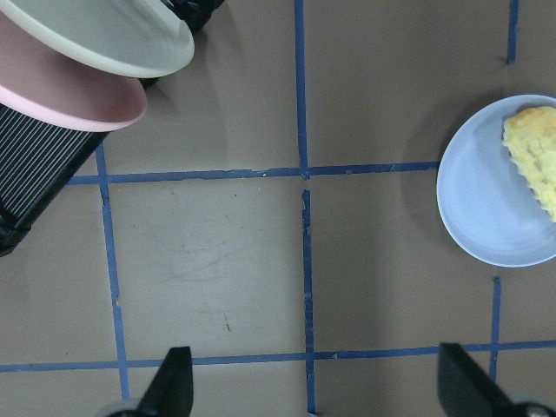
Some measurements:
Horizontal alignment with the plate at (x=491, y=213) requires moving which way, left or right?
Aligning the TCP with the plate at (x=491, y=213) requires a shift to the right.
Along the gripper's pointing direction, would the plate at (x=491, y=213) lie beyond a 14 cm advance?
Yes
